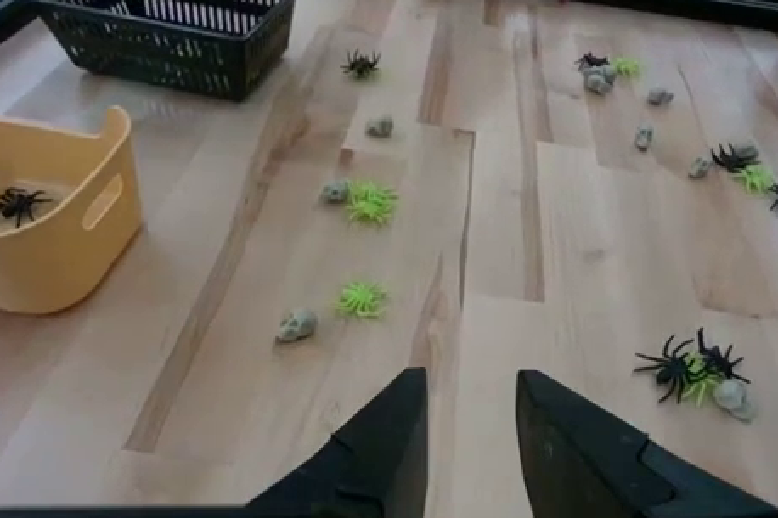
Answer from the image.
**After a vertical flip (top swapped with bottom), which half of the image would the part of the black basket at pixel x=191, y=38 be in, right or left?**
left

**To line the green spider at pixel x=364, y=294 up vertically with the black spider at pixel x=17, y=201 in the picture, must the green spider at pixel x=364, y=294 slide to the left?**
yes

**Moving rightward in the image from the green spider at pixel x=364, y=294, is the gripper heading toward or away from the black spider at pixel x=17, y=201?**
away from

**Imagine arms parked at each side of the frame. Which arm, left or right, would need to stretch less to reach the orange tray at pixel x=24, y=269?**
left

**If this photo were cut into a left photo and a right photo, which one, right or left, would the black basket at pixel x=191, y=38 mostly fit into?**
left

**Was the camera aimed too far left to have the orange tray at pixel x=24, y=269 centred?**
no

